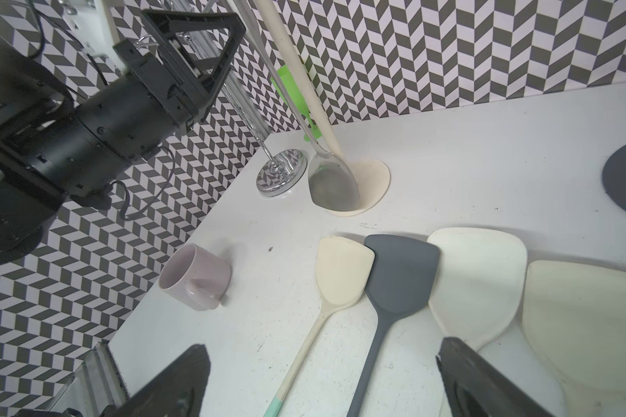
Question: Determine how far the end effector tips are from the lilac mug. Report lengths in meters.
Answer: 0.370 m

